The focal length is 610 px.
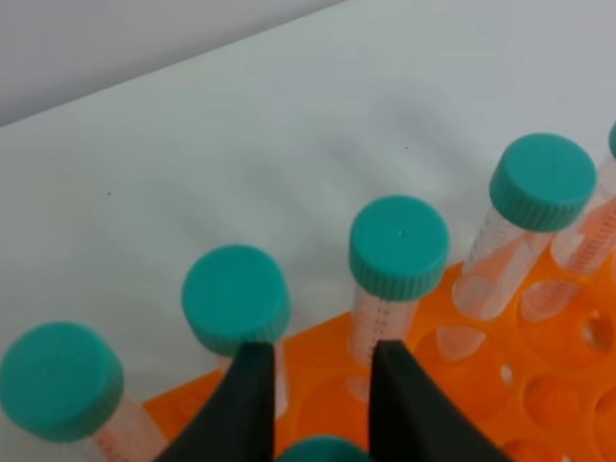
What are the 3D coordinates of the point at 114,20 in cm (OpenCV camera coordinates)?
(-9.4, -10.2, 30.0)

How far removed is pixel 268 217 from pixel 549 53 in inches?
6.96

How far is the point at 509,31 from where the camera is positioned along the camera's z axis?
0.336 meters

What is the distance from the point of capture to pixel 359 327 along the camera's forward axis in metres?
0.153

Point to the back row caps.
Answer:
[398, 247]

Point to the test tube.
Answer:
(323, 458)

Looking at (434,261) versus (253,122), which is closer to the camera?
(434,261)

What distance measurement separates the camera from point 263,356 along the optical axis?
0.361 ft

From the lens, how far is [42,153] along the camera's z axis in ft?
0.952

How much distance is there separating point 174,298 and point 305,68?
0.476ft

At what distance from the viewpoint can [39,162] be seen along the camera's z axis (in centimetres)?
28.7

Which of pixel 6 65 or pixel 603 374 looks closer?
pixel 603 374

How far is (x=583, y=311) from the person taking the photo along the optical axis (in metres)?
0.201

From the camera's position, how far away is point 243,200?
27.5 centimetres

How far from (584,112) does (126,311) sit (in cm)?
23.2

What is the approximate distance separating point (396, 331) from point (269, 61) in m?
0.216

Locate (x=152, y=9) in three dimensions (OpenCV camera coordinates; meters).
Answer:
(-0.077, -0.110, 0.306)

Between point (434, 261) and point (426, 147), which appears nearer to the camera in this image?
point (434, 261)

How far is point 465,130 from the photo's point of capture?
29.7cm
